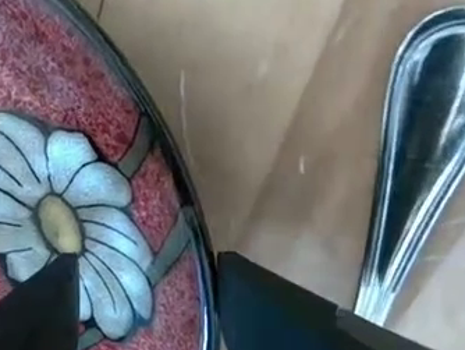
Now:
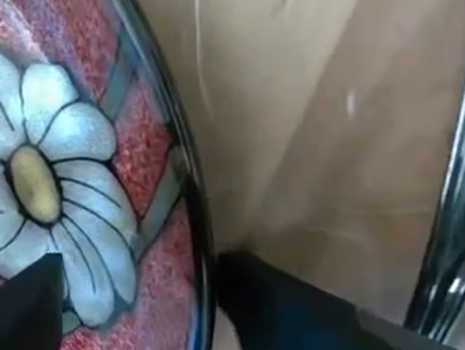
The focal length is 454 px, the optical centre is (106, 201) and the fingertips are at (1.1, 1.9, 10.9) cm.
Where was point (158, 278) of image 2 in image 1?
[171, 299]
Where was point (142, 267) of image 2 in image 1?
[157, 290]
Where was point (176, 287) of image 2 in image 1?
[189, 307]
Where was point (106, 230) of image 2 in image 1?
[125, 262]
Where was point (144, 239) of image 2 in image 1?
[158, 269]
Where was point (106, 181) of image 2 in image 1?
[123, 224]
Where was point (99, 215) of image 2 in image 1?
[118, 250]
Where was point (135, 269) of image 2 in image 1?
[151, 292]
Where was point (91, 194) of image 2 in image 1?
[110, 233]
